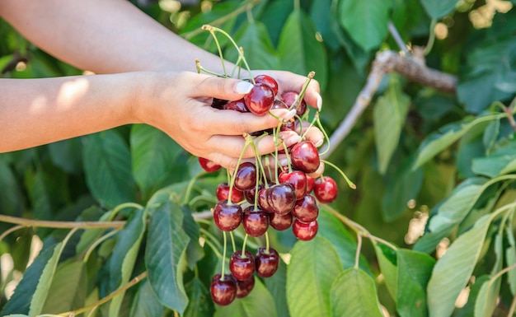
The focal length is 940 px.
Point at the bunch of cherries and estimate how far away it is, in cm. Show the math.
Pixel: (266, 193)
Edges: (245, 296), (288, 91)
Apparent size = sqrt((288 - 245)^2 + (296 - 91)^2) = 209 px
Physical size: about 17.6 cm
Distance = focal length * physical size / apparent size = 940 * 17.6 / 209 = 79.2 cm
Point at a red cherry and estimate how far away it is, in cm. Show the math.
Pixel: (260, 99)
Edges: (254, 113), (265, 84)
Apparent size = sqrt((265 - 254)^2 + (113 - 84)^2) = 31 px
Physical size: about 2.5 cm
Distance = focal length * physical size / apparent size = 940 * 2.5 / 31 = 75.8 cm
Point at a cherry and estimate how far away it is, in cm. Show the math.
Pixel: (305, 156)
Edges: (297, 143), (314, 171)
Apparent size = sqrt((314 - 297)^2 + (171 - 143)^2) = 33 px
Physical size: about 2.7 cm
Distance = focal length * physical size / apparent size = 940 * 2.7 / 33 = 76.9 cm
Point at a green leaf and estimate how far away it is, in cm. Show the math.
Pixel: (166, 254)
Edges: (164, 202), (171, 309)
Apparent size = sqrt((171 - 164)^2 + (309 - 202)^2) = 107 px
Physical size: about 10.1 cm
Distance = focal length * physical size / apparent size = 940 * 10.1 / 107 = 88.7 cm
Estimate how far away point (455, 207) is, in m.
0.963
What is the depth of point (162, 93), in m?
0.808
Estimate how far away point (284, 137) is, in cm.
79.0
